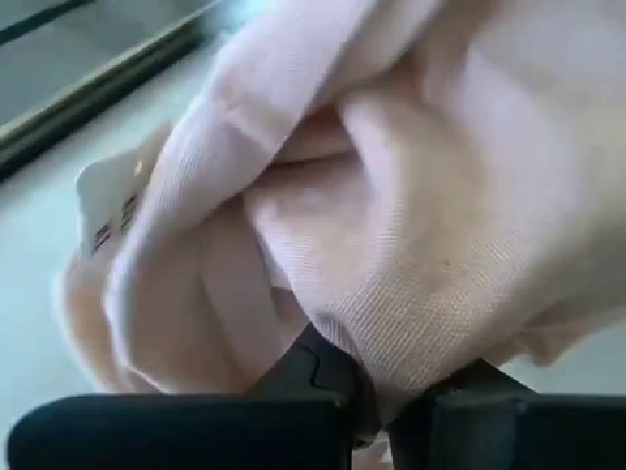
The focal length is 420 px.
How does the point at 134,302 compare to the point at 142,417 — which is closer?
the point at 142,417

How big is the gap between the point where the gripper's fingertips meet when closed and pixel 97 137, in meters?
0.28

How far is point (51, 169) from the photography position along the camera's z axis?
0.965 ft

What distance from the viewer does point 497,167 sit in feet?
0.29

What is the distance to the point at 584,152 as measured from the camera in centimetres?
8.3

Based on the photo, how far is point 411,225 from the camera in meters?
0.08

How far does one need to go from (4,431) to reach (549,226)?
0.854 ft

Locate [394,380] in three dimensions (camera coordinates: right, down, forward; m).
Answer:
(0.014, 0.025, 0.071)

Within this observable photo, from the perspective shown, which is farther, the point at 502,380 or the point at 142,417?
the point at 502,380

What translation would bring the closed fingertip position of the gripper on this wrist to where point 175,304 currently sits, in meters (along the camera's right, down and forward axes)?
(-0.051, -0.001, 0.007)

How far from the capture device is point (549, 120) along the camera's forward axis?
0.09 meters

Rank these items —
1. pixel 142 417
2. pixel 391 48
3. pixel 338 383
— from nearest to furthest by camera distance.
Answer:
pixel 142 417
pixel 338 383
pixel 391 48

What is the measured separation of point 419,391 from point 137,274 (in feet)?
0.25

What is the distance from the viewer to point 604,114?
8.7 cm

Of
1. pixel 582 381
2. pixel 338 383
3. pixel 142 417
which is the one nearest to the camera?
pixel 142 417

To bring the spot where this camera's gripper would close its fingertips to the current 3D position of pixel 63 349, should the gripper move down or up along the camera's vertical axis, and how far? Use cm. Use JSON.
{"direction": "down", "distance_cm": 4.3}

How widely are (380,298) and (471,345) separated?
0.02 meters

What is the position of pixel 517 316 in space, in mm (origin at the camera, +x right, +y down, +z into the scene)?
(37, 15, 75)

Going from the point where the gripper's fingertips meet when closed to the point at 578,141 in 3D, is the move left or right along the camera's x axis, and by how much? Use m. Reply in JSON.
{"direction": "right", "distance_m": 0.041}

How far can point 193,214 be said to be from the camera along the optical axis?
0.336 feet

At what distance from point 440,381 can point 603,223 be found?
1.88 inches

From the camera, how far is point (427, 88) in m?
0.10

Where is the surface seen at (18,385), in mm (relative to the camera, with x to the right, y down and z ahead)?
(-154, 79, 224)

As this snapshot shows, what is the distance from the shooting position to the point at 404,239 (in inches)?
3.08

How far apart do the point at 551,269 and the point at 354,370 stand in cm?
4.2

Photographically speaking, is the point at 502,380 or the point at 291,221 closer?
the point at 502,380

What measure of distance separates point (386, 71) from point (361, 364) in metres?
0.07
